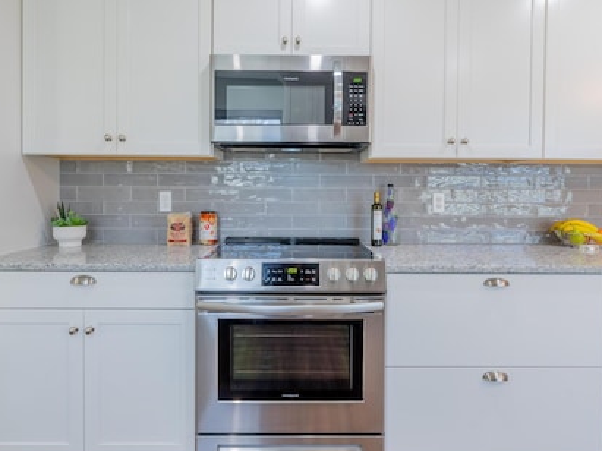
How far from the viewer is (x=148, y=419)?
1972 millimetres

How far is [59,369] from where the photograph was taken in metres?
1.92

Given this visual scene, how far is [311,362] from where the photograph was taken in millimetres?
1942

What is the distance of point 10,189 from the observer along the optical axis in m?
2.09

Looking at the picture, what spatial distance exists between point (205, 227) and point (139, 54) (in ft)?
2.89

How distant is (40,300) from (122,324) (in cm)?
34

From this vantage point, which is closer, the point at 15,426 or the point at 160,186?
the point at 15,426

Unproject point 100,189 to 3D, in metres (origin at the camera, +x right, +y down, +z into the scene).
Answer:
(-1.06, -0.19, 2.51)

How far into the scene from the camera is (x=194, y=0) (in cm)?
214

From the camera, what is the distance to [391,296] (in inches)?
77.5

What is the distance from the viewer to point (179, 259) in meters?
2.01

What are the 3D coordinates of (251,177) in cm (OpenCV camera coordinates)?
(-27, -25, 254)

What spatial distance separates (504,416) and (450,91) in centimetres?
140

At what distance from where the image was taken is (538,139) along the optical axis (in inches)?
89.5

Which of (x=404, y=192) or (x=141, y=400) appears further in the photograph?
(x=404, y=192)

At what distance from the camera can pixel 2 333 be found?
1.90 m

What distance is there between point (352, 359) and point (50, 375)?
47.2 inches

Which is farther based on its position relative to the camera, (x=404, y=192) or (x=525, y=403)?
(x=404, y=192)

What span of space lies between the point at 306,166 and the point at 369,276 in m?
0.85

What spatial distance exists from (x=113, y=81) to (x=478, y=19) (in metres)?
1.70

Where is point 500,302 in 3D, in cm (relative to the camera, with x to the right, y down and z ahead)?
(79, 30, 200)
